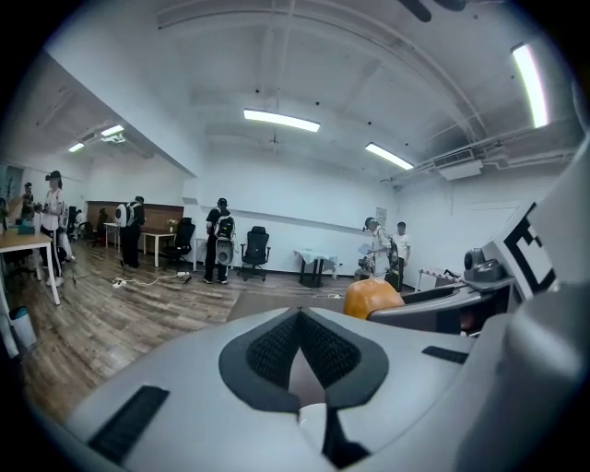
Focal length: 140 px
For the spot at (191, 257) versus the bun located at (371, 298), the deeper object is the spot at (191, 257).
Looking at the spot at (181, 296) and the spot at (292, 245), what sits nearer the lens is the spot at (181, 296).
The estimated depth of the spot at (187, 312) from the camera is 4.4 ft.
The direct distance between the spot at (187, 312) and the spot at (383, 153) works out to 13.3 ft.
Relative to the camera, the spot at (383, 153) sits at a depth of 7.2 ft.
